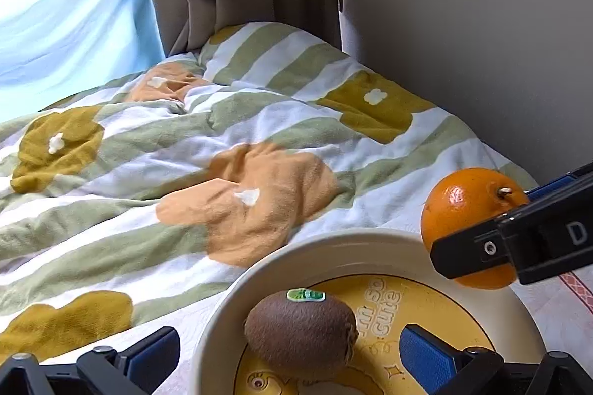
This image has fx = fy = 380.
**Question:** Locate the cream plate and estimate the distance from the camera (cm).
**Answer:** (346, 241), 23.5 centimetres

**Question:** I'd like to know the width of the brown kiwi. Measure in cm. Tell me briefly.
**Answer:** The brown kiwi is approximately 5.9 centimetres in width.

